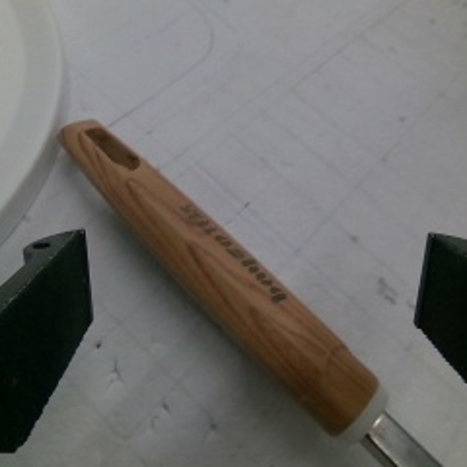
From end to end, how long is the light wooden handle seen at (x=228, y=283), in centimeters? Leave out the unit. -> 12.3
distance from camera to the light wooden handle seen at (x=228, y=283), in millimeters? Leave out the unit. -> 113
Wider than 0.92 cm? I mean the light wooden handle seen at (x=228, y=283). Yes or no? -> Yes
